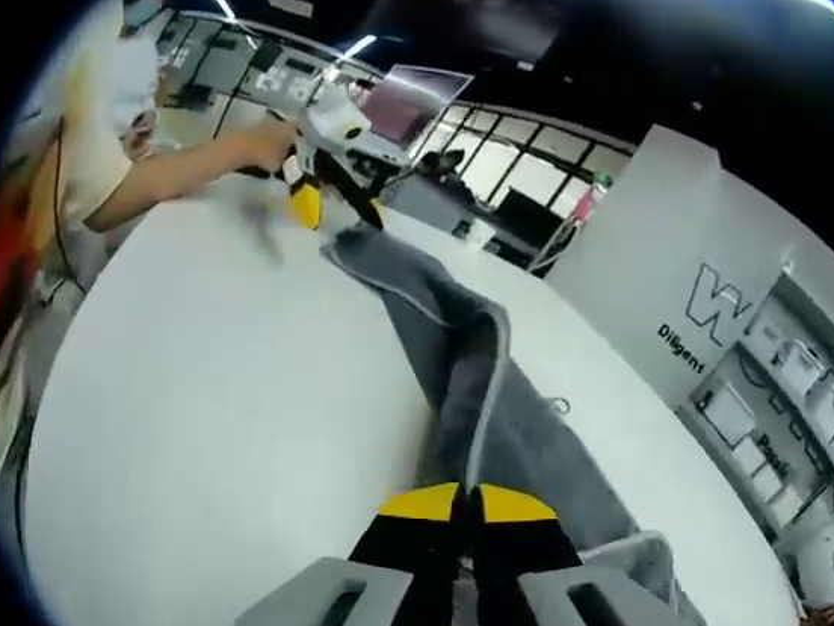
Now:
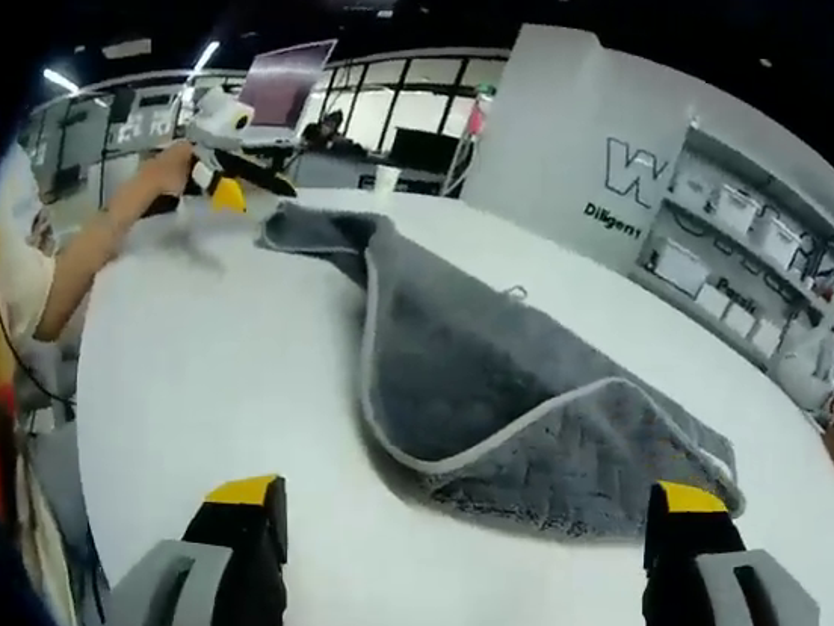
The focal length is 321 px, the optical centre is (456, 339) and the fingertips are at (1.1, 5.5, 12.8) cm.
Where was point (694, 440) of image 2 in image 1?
[675, 605]
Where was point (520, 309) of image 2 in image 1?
[557, 426]
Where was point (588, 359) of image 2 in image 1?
[603, 500]
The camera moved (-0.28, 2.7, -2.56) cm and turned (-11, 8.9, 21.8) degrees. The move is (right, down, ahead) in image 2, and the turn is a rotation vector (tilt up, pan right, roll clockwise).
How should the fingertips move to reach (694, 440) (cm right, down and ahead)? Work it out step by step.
Same point in image 1: (675, 605)
Lens distortion: too large to triangulate
Estimated depth ≈ 24.9 cm
Right of the camera ≈ 24.3 cm
Down from the camera ≈ 10.4 cm
Offset = (right, down, depth) - fingertips = (24.3, 10.4, 24.9) - (1.1, 5.5, 12.8) = (23.2, 4.9, 12.1) cm
Would closing now pinch that exact spot? no
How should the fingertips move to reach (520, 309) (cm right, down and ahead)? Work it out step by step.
Same point in image 1: (557, 426)
Lens distortion: too large to triangulate
Estimated depth ≈ 37.3 cm
Right of the camera ≈ 7.6 cm
Down from the camera ≈ -3.5 cm
Offset = (right, down, depth) - fingertips = (7.6, -3.5, 37.3) - (1.1, 5.5, 12.8) = (6.5, -9.0, 24.5) cm
Would closing now pinch that exact spot? no
